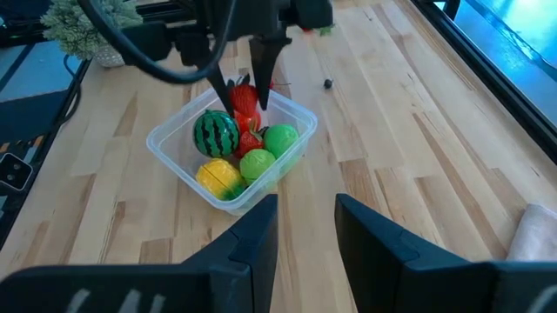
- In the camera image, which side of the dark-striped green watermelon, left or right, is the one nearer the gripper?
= right
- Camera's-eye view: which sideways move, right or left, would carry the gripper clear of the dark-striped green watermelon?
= right
